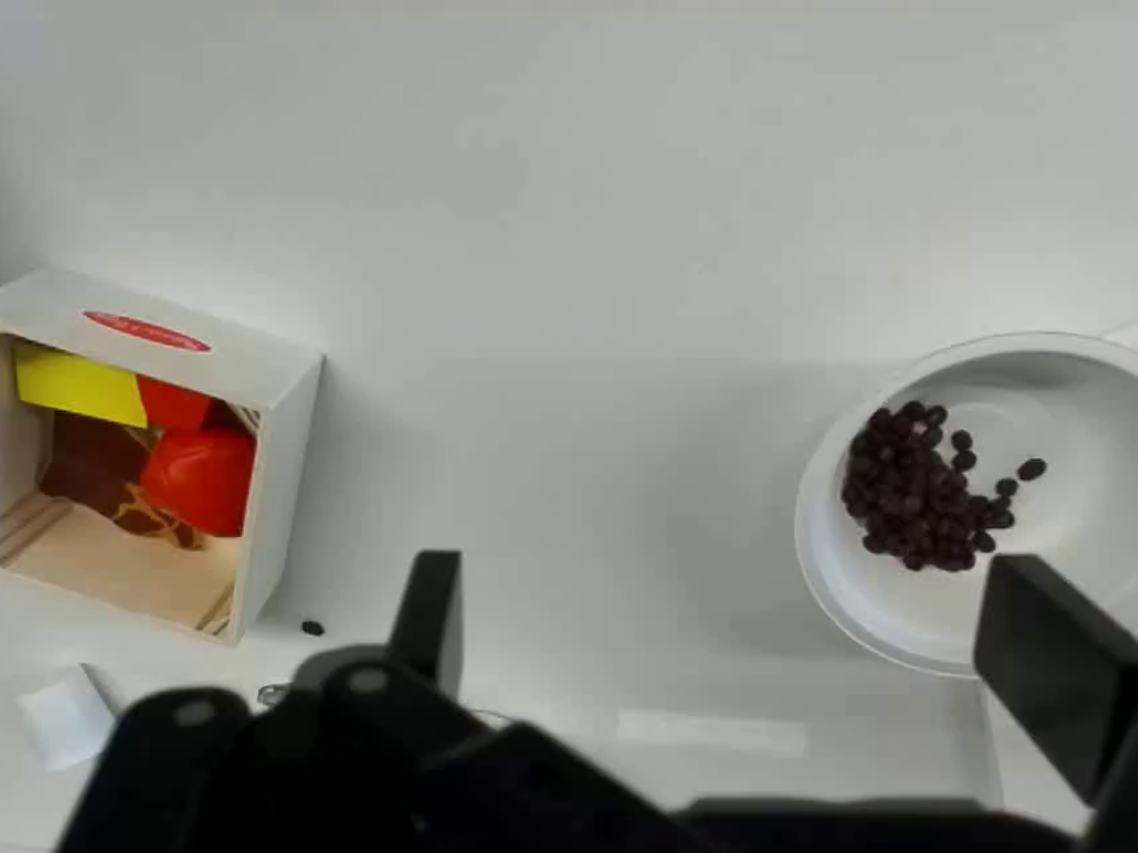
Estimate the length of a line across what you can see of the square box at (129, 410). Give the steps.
Actual size ≈ 14.4 cm
Edge pixels: (75, 591), (163, 302)
Size in pixels = √((163 - 75)² + (591 - 302)²) = 302 px
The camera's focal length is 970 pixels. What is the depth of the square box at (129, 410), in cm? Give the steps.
Distance = focal length · actual size / size in pixels = 970 · 14.4 / 302 = 46.3 cm
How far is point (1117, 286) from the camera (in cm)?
37.5
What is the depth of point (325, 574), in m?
0.498
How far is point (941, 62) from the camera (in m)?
0.348
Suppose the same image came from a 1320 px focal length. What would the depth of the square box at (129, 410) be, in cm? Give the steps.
Distance = focal length · actual size / size in pixels = 1320 · 14.4 / 302 = 62.9 cm
